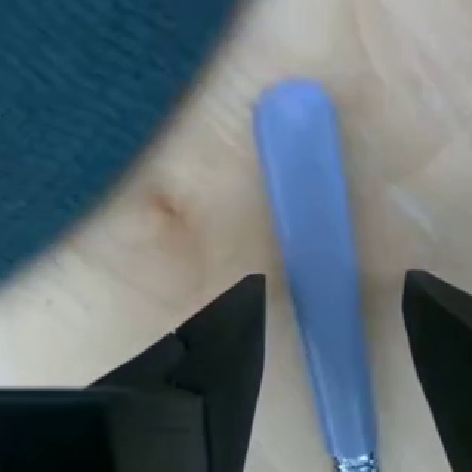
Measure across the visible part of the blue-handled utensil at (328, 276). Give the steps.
Physical span ≈ 1.6 cm
Edges: (288, 282), (357, 272)
Span in the image = √((357 - 288)² + (282 - 272)²) = 70 px
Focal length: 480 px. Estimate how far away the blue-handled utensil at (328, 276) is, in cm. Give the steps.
Distance from the camera = focal length × physical span / span in the image = 480 × 1.6 / 70 = 11.0 cm
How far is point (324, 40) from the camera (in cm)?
10.7
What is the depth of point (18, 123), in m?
0.118
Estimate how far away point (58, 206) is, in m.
0.120
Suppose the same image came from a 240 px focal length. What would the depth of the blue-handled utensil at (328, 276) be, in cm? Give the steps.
Distance from the camera = focal length × physical span / span in the image = 240 × 1.6 / 70 = 5.5 cm
